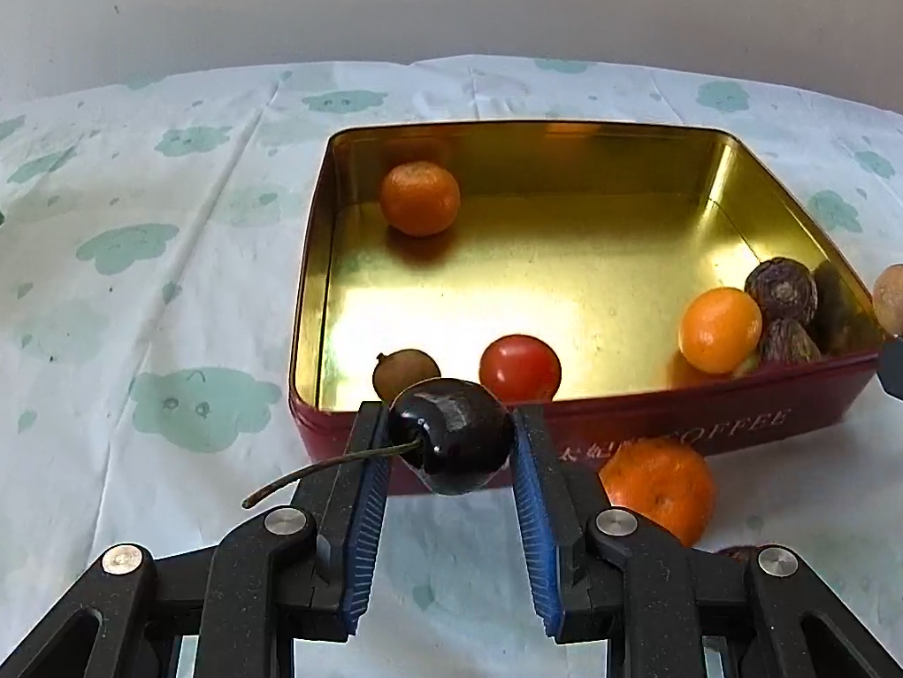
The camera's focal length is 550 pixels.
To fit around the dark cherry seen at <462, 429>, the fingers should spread 2.6 centimeters.
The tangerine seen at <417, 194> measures 4.1 centimeters across.
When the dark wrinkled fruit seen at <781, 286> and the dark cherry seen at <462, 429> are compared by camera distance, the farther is the dark wrinkled fruit.
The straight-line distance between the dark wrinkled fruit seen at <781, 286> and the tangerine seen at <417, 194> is 18.5 centimeters.
